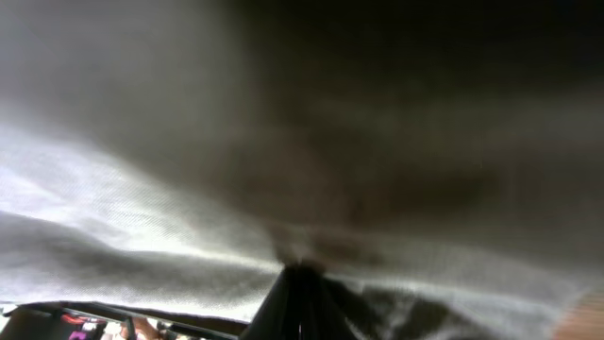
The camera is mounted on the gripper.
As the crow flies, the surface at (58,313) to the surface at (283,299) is 42 centimeters.
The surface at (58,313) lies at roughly 35 centimeters from the camera.
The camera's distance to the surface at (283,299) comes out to 7 centimeters.
